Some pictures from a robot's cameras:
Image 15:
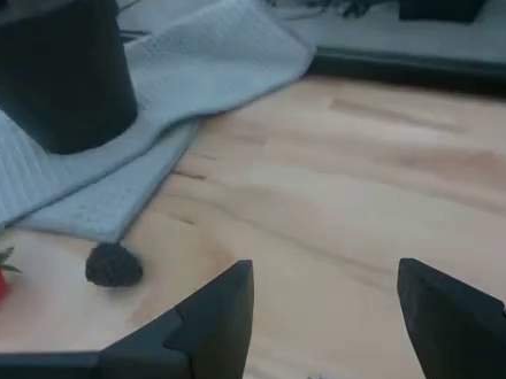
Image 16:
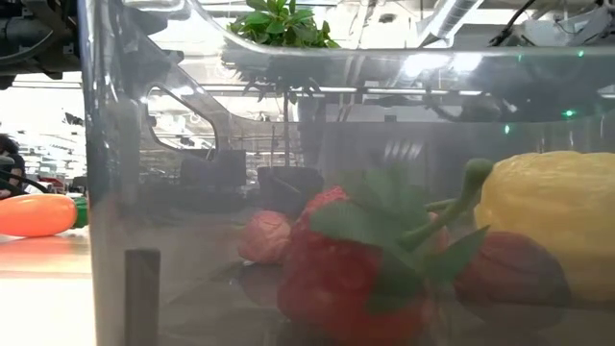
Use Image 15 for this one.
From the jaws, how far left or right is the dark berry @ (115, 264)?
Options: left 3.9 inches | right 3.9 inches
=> left 3.9 inches
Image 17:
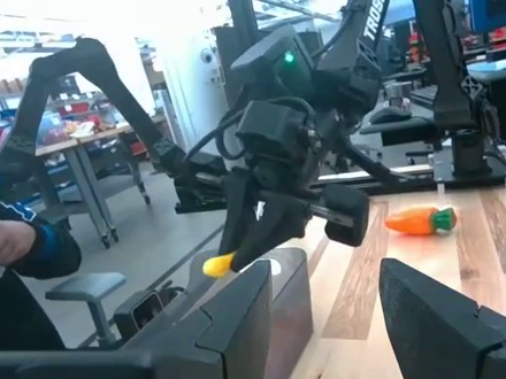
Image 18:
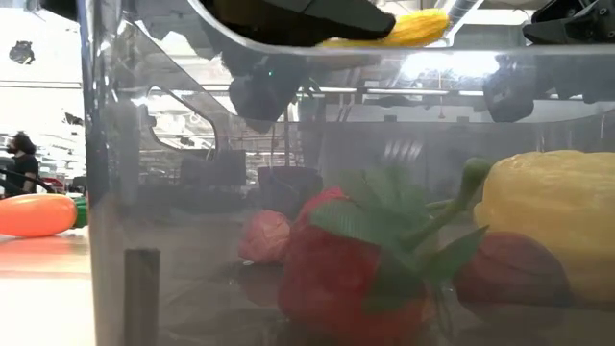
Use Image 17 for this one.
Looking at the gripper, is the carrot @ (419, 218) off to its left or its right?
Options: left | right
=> right
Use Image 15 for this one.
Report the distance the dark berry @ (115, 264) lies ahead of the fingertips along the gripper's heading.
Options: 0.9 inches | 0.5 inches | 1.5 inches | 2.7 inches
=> 2.7 inches
